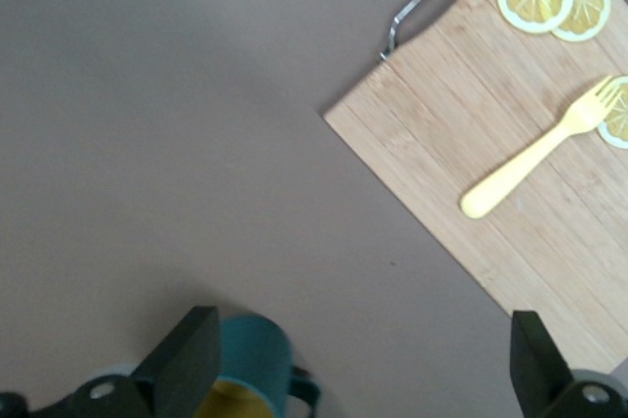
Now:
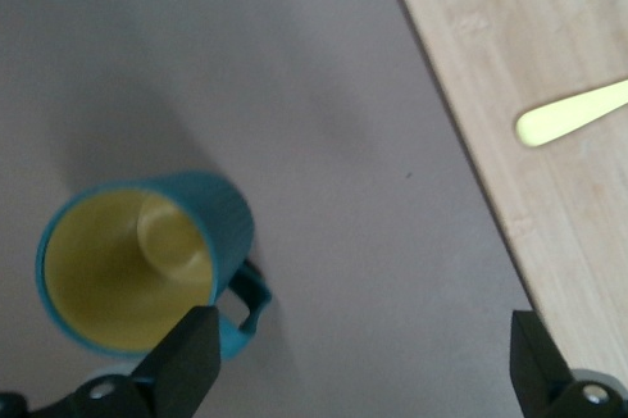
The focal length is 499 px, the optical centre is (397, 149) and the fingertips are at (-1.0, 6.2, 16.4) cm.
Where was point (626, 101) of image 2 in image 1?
[541, 158]
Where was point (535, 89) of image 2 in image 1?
[466, 173]
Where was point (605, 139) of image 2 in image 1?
[534, 191]
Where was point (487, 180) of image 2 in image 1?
[452, 252]
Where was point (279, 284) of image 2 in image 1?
[326, 376]
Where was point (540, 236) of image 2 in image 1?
[506, 279]
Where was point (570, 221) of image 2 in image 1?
[526, 260]
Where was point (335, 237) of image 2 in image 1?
[355, 328]
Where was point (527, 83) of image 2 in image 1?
[459, 171]
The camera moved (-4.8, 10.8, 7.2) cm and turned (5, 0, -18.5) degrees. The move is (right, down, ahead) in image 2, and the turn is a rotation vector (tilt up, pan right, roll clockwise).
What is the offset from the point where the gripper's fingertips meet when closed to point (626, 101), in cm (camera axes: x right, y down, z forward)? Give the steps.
In image 1: (541, 158)
Lens distortion: small
With the camera's turn undone = (541, 158) rotated by (-5, 0, 18.5) degrees = (525, 247)
Shift in y = 247 - 101 = 146 px
Pixels from centre = 247 - 149 = 98 px
Depth = (focal length × move down - pixels from centre × move ahead) / shift = (499 × 10.8 - 98 × 7.2) / 146 = (5389.2 - 705.6) / 146 = 4683.6 / 146 = 32.1 cm
Right of the camera = (x - centre x) × depth / focal length = (626 - 397) × 32.1 / 499 = 14.7 cm
Down from the camera = (y - centre y) × depth / focal length = (101 - 149) × 32.1 / 499 = -3.1 cm
Offset = (right, down, depth) - fingertips = (14.7, -3.1, 32.1) - (-1.0, 6.2, 16.4) = (15.7, -9.3, 15.7) cm
Between the fingers? no
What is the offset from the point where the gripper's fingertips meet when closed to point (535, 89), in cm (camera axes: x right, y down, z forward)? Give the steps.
In image 1: (466, 173)
Lens distortion: small
With the camera's turn undone = (466, 173) rotated by (-5, 0, 18.5) degrees = (448, 237)
Shift in y = 237 - 89 = 148 px
Pixels from centre = 237 - 149 = 88 px
Depth = (focal length × move down - pixels from centre × move ahead) / shift = (499 × 10.8 - 88 × 7.2) / 148 = (5389.2 - 633.6) / 148 = 4755.6 / 148 = 32.1 cm
Right of the camera = (x - centre x) × depth / focal length = (535 - 397) × 32.1 / 499 = 8.9 cm
Down from the camera = (y - centre y) × depth / focal length = (89 - 149) × 32.1 / 499 = -3.9 cm
Offset = (right, down, depth) - fingertips = (8.9, -3.9, 32.1) - (-1.0, 6.2, 16.4) = (9.9, -10.1, 15.7) cm
Between the fingers? no
